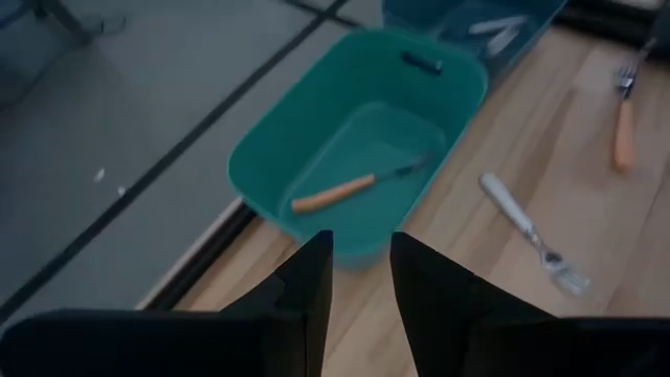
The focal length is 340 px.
- What distance is the spot at pixel x=284, y=187 from the camera at in cm? Return JSON.
- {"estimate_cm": 44.1}
- In three-dimensional space, how far apart are the spot at pixel x=604, y=160 and the spot at pixel x=408, y=159 in cm? Return JSON.
- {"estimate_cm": 24.6}
- Work out how far the spot at pixel x=625, y=246 is from the camera's viewpoint. Use cm. Return JSON.
- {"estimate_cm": 37.5}
- Camera-to-spot at pixel x=355, y=104 range in cm? Return JSON.
- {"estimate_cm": 49.0}
